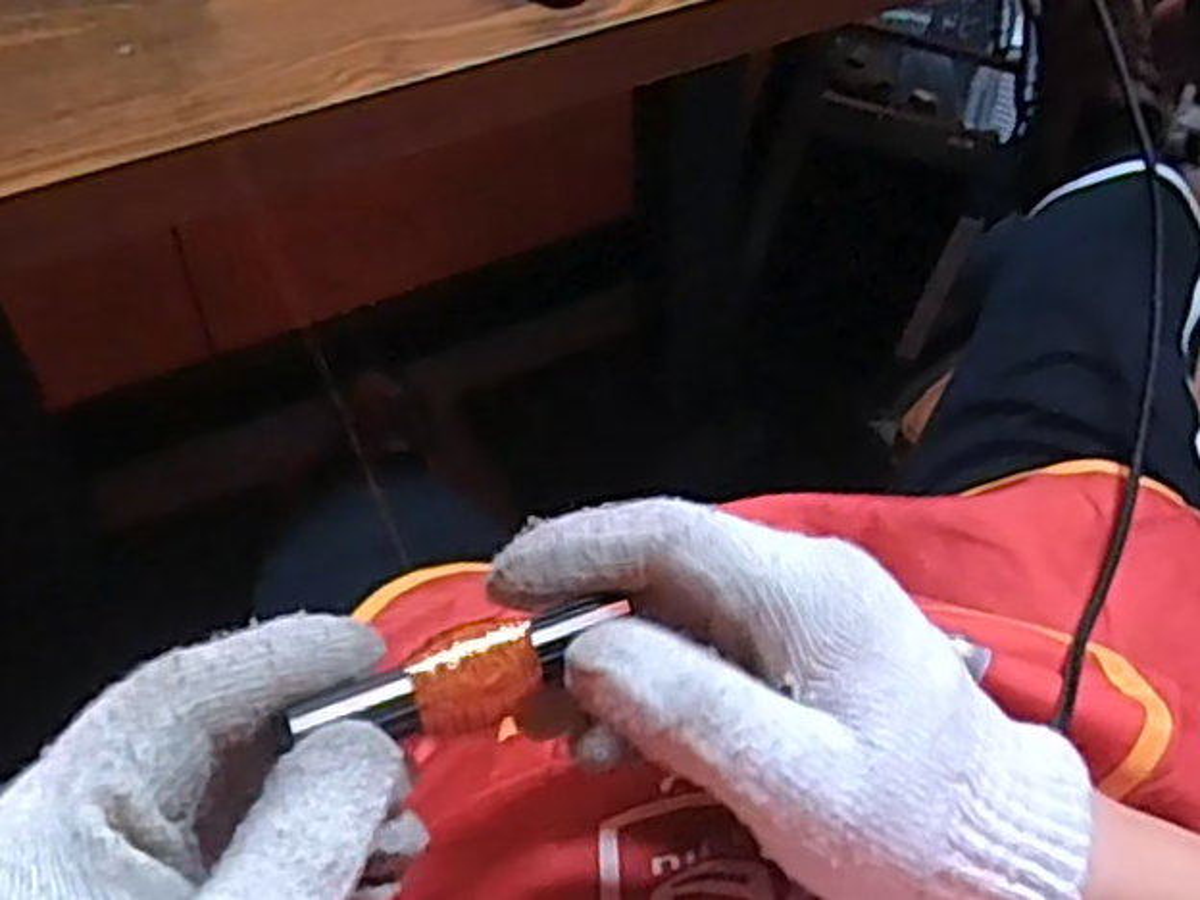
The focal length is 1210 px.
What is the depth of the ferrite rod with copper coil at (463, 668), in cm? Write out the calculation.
Edges: (284, 726), (630, 612)
Real size: about 8.7 cm
Size in the image = sqrt((630 - 284)^2 + (726 - 612)^2) = 364 px
Depth = focal length * real size / size in the image = 1210 * 8.7 / 364 = 28.9 cm
